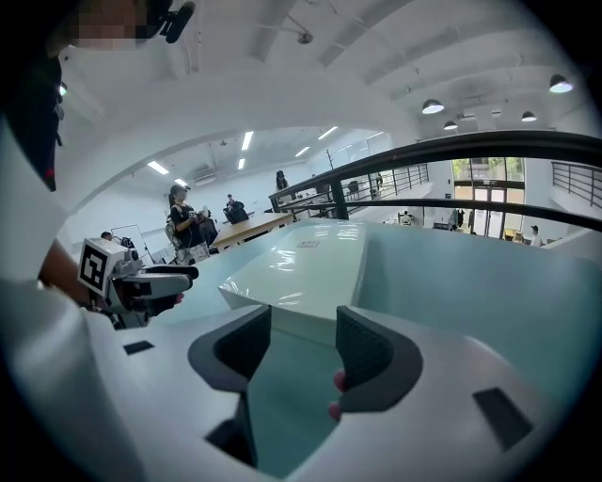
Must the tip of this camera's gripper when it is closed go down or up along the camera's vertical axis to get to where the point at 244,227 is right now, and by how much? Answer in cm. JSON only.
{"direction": "up", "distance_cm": 15.3}

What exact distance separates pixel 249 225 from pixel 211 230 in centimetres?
187.8

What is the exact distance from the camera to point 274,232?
0.83 meters

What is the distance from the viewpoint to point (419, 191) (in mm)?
4534

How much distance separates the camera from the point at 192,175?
16.728 ft

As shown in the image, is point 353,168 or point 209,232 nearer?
point 353,168

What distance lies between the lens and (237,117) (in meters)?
1.75

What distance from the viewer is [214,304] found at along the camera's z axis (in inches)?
11.80

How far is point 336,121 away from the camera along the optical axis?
256.3 cm

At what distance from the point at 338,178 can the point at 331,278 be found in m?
0.85

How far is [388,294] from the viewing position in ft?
0.65

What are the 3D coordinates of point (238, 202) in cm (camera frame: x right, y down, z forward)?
(-106.8, -59.0, 235.4)

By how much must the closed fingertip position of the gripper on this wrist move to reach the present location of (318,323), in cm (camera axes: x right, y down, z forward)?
(2.8, 4.3, 3.5)

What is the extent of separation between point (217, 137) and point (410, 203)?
264.1 centimetres

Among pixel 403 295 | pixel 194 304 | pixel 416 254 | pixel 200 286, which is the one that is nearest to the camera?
pixel 403 295

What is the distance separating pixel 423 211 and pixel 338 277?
872.5 centimetres

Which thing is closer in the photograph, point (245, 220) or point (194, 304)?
point (194, 304)

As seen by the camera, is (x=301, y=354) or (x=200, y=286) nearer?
(x=301, y=354)

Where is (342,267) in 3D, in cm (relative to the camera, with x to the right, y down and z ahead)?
(5.2, 3.7, 16.2)

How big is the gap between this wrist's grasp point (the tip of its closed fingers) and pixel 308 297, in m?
0.04

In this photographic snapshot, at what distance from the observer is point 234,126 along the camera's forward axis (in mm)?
1761

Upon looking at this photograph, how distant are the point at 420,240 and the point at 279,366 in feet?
1.34

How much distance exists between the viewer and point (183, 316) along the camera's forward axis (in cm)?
26.6

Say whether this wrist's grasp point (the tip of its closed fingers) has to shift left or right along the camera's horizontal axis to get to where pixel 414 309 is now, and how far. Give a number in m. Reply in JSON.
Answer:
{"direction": "right", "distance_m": 0.168}

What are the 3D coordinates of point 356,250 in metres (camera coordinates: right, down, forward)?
(0.080, 0.020, 0.191)

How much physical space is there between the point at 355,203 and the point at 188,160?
20.990ft

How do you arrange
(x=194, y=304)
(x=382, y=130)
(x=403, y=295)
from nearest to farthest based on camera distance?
(x=403, y=295) < (x=194, y=304) < (x=382, y=130)
